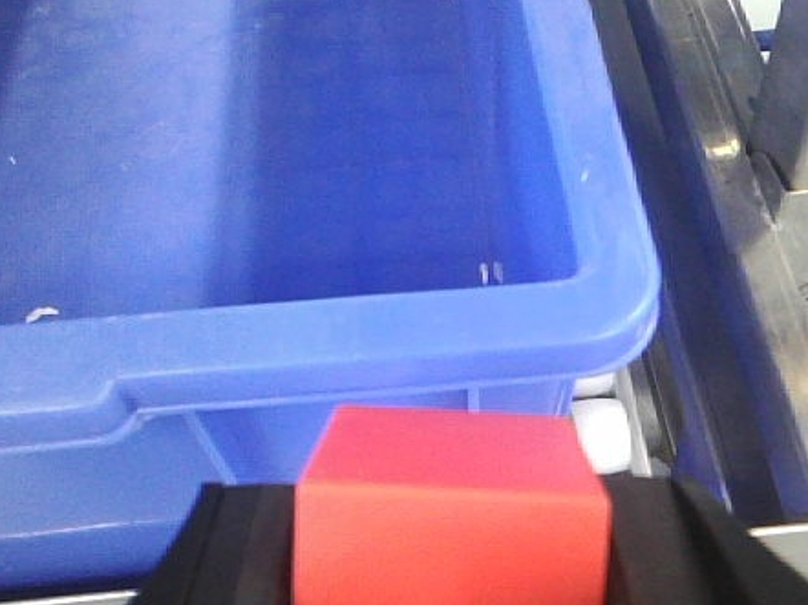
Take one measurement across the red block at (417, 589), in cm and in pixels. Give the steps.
Physical size ≈ 3.2 cm
Opposite edges: (295, 585), (602, 597)
Size in the image = √((602 - 295)² + (597 - 585)²) = 307 px
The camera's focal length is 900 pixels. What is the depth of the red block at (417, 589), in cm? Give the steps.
Depth = focal length · physical size / size in the image = 900 · 3.2 / 307 = 9.4 cm
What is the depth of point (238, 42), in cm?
50.2
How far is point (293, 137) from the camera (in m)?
0.458
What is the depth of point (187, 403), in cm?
19.6
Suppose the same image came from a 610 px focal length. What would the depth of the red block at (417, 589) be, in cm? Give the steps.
Depth = focal length · physical size / size in the image = 610 · 3.2 / 307 = 6.4 cm
